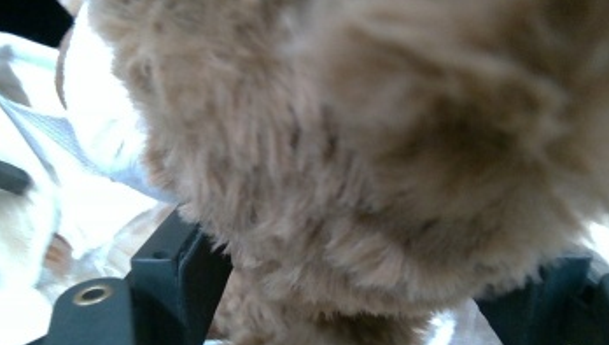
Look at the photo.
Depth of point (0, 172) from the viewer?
29.3 centimetres
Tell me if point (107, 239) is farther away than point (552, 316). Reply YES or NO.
YES
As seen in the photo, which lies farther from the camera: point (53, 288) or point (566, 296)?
point (53, 288)
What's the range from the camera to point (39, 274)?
27.2 centimetres
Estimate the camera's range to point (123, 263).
28.0 centimetres
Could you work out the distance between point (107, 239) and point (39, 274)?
4.9 centimetres
